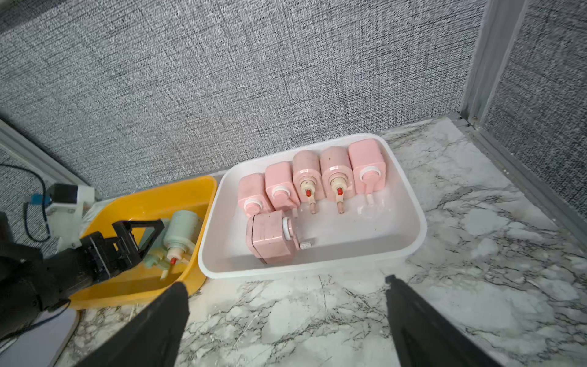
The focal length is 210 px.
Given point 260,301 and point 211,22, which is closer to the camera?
point 260,301

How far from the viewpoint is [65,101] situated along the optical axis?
0.546 meters

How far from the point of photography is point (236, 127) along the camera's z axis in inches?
22.50

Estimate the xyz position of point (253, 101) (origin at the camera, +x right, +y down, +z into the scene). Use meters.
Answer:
(-0.083, -0.183, 0.524)

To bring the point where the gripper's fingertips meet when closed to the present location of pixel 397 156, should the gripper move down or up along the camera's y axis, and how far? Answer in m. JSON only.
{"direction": "up", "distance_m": 0.096}

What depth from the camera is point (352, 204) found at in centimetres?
40.0

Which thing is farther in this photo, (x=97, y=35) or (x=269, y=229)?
(x=97, y=35)

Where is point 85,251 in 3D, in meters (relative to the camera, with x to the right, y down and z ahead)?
(-0.314, 0.107, 0.321)

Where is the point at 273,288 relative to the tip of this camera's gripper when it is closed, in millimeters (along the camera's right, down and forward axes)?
(-22, 124, 254)

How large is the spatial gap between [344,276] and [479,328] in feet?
0.532

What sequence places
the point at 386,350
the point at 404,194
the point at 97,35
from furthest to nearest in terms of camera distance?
the point at 97,35, the point at 404,194, the point at 386,350

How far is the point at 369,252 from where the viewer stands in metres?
0.336

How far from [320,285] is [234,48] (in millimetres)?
469

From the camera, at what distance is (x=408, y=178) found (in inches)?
16.09

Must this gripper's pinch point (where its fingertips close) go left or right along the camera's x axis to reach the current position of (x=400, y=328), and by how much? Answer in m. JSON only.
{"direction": "right", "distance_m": 0.047}

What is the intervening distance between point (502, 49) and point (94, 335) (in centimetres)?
94.2

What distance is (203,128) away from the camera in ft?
1.906

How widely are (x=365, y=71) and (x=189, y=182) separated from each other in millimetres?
481

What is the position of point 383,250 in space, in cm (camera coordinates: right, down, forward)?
(15.8, 10.9, 33.1)

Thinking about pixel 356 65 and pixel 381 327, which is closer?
pixel 381 327

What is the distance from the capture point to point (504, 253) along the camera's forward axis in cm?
28.3

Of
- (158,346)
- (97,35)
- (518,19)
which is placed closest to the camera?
(158,346)

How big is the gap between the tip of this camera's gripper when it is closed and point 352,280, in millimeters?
264

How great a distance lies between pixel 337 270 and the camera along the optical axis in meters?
0.335

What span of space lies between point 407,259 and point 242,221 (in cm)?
31.7

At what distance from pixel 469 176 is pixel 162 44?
664mm

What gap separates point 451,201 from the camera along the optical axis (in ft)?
1.156
